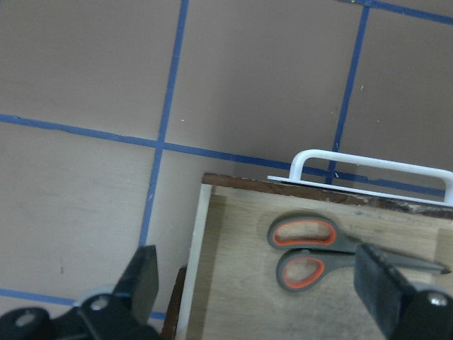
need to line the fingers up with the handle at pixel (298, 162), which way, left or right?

right

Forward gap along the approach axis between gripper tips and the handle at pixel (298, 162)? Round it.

15 cm

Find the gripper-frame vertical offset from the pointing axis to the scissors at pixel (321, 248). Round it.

8 cm down

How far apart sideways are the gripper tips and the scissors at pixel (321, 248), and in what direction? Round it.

8 cm right

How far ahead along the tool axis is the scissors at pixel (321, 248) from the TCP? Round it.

17 cm

